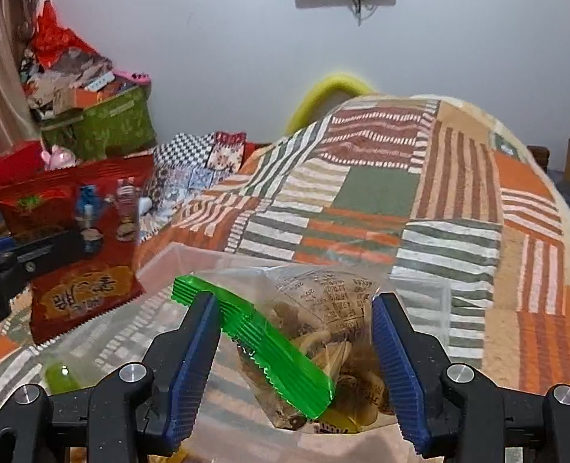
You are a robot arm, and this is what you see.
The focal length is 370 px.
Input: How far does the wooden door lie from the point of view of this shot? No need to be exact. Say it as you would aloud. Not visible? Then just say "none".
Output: none
Input: Range to the surface at (56, 6)? No need to be exact. Say it as you would aloud.
Output: one hundred sixty centimetres
Input: Give the pixel coordinates of the green zip strip. Not visible? Then just say "none".
Output: (277, 358)
Input: I want to know how far the surface at (145, 247) is from the camera. No need to be exact. Say it as you would aloud.
Output: fifty-one centimetres
